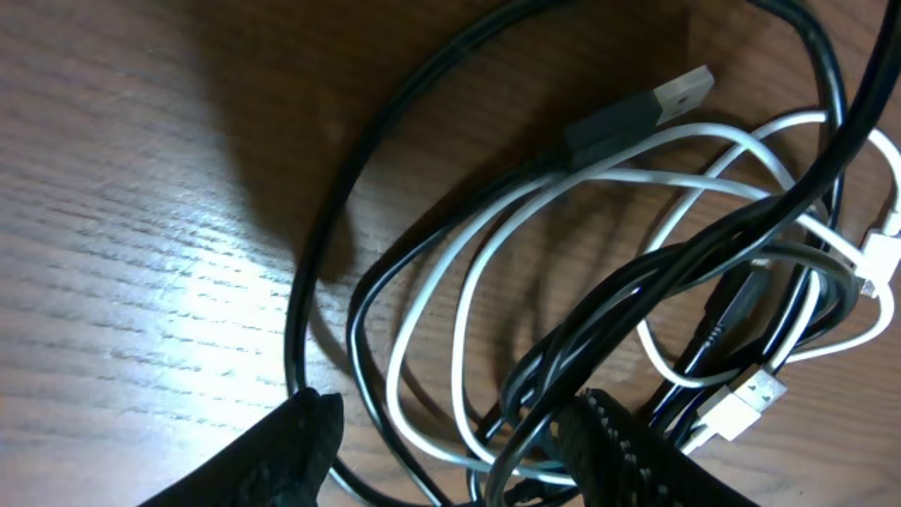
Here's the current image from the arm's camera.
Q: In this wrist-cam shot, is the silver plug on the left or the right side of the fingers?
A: Right
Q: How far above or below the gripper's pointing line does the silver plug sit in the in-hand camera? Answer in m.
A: 0.060 meters up
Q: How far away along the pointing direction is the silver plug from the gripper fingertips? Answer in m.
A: 0.043 meters
